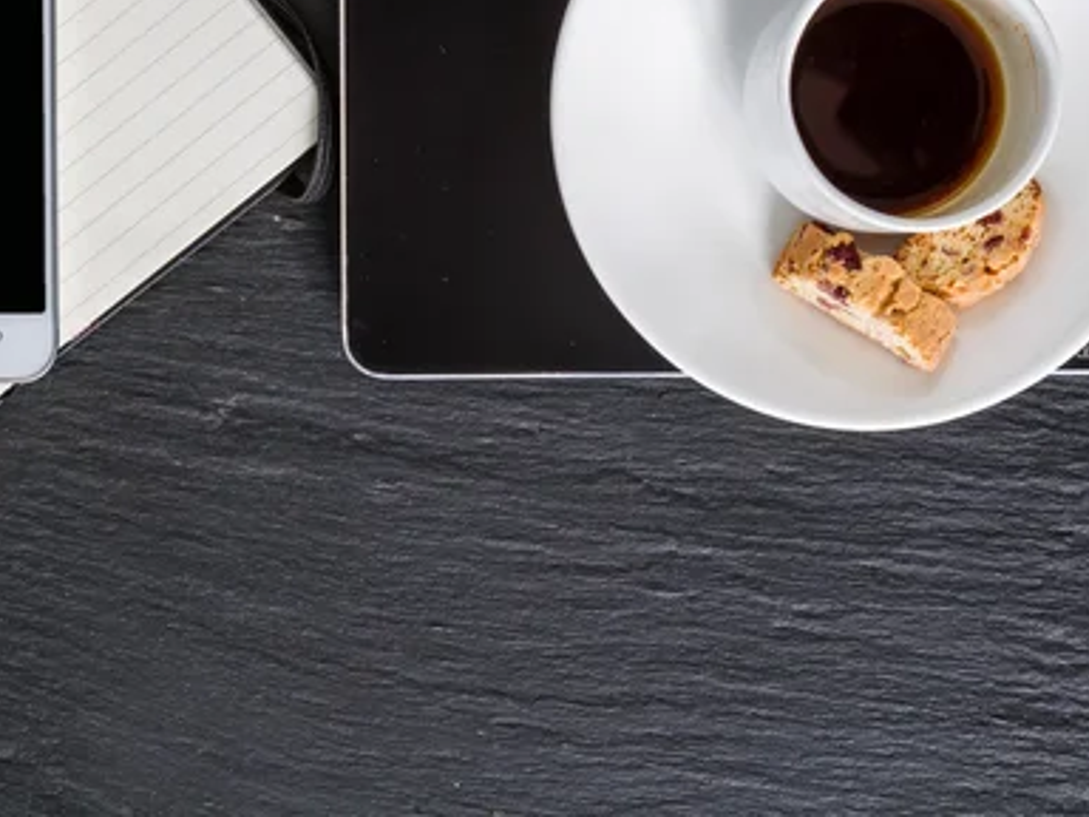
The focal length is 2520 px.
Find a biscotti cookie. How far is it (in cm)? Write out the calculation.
Position in the image: (866, 293)
Endpoints: (786, 245), (948, 347)
Size in the image = √((948 − 786)² + (347 − 245)²) = 191 px
Actual size ≈ 3.9 cm
Distance from the camera = focal length × actual size / size in the image = 2520 × 3.9 / 191 = 51.5 cm
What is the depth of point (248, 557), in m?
0.575
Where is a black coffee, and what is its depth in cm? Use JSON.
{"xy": [897, 95], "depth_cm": 53.2}
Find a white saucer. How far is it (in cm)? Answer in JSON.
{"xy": [707, 174], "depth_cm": 52.0}
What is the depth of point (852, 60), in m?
0.528
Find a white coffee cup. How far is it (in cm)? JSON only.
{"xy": [982, 7], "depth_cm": 49.7}
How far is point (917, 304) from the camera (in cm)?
51.0
